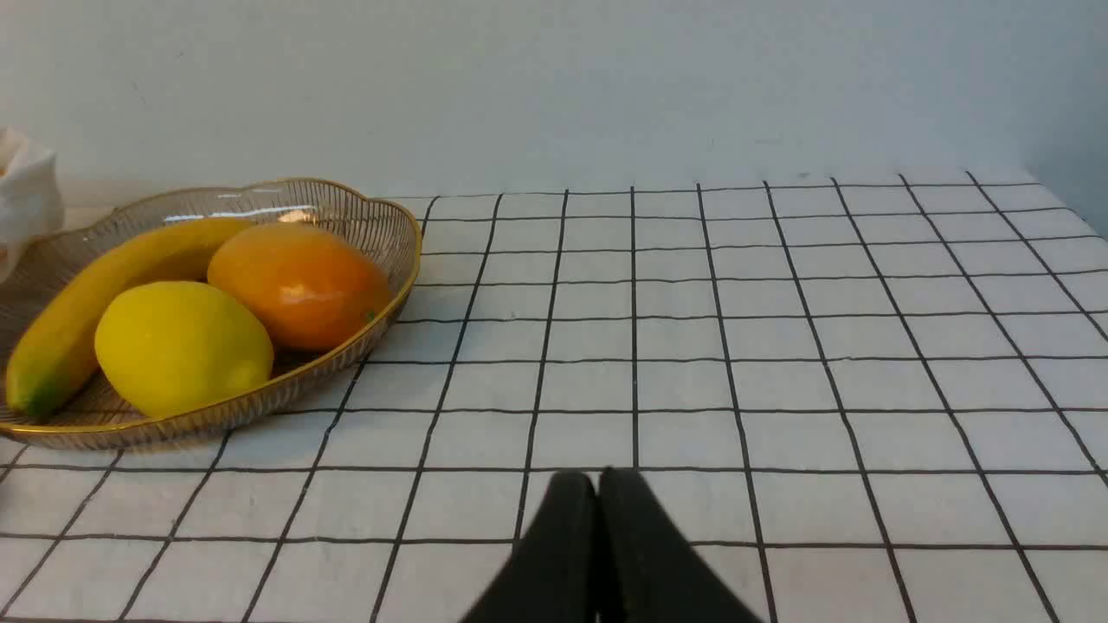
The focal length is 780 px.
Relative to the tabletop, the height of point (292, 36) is 119 millimetres.
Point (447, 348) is 0 millimetres above the tabletop.
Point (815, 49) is 90 millimetres above the tabletop.
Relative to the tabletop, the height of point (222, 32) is 125 millimetres.
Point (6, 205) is 70 millimetres above the tabletop.
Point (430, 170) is 18 millimetres above the tabletop.
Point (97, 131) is 61 millimetres above the tabletop.
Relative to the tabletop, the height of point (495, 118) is 55 millimetres.
